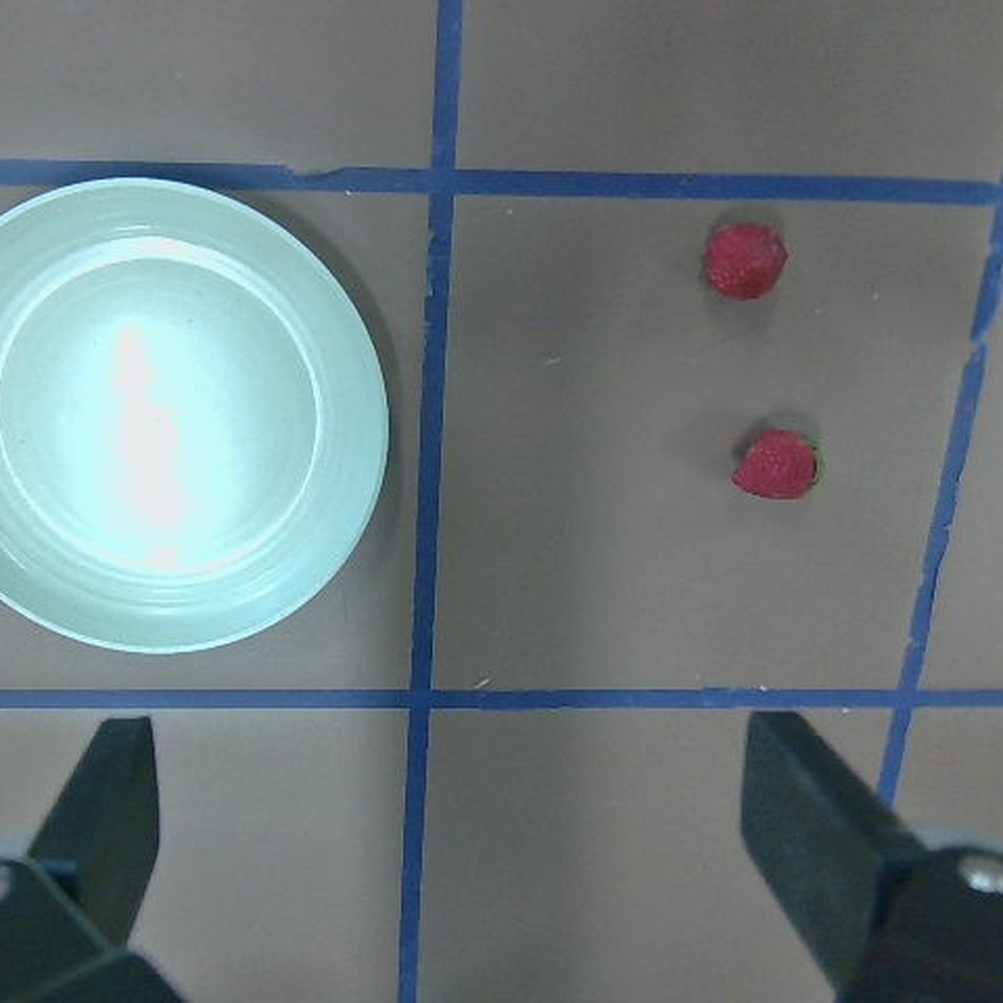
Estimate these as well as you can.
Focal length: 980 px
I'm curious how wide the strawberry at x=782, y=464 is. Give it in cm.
Something like 2.9cm.
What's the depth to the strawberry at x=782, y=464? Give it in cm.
Depth: 40.9cm.
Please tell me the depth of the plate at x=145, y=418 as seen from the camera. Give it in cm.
It's 41.4cm away.
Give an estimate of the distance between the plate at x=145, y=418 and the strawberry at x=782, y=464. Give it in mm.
About 269mm apart.
